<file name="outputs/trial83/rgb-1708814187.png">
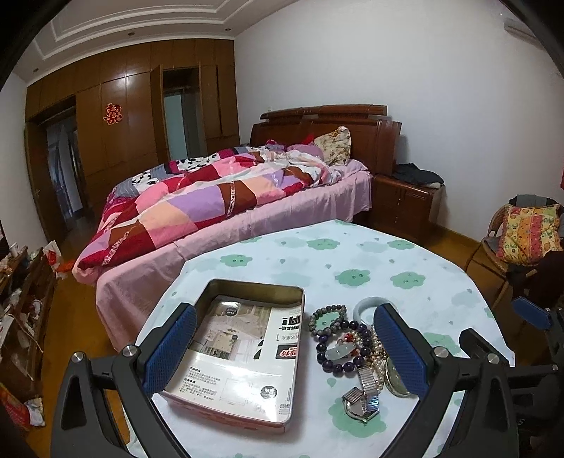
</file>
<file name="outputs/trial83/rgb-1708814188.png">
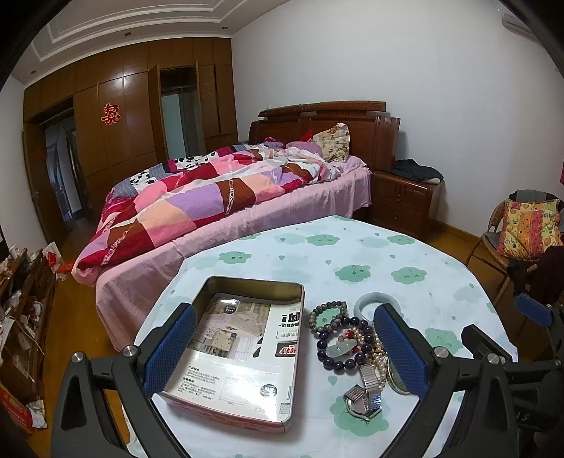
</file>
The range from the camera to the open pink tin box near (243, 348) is 25.6 cm.
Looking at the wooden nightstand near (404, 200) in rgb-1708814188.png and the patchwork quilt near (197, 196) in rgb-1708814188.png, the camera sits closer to the patchwork quilt.
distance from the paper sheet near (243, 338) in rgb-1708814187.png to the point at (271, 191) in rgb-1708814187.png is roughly 98.6 cm
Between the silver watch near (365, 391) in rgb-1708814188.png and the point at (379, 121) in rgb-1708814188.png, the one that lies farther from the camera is the point at (379, 121) in rgb-1708814188.png.
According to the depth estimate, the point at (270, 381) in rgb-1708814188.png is 21.3 cm from the camera.
